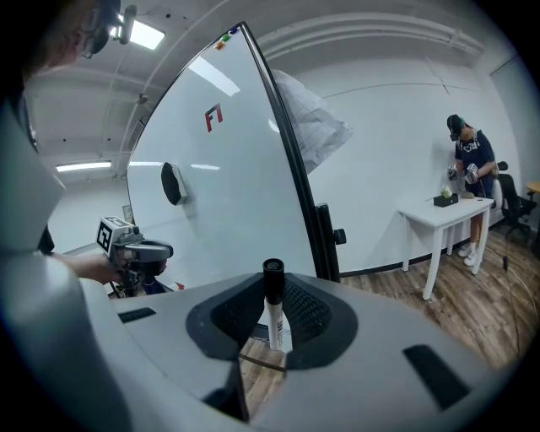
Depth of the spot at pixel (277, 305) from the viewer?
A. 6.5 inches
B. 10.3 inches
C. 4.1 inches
C
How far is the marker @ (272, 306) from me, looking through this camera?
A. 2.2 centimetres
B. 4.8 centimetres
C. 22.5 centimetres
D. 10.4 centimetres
D
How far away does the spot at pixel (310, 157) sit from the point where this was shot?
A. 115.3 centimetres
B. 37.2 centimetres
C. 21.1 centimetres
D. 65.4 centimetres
C
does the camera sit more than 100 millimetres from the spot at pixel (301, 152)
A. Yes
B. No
A
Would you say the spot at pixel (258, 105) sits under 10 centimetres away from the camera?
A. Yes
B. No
B
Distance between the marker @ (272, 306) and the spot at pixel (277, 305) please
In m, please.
0.004 metres.
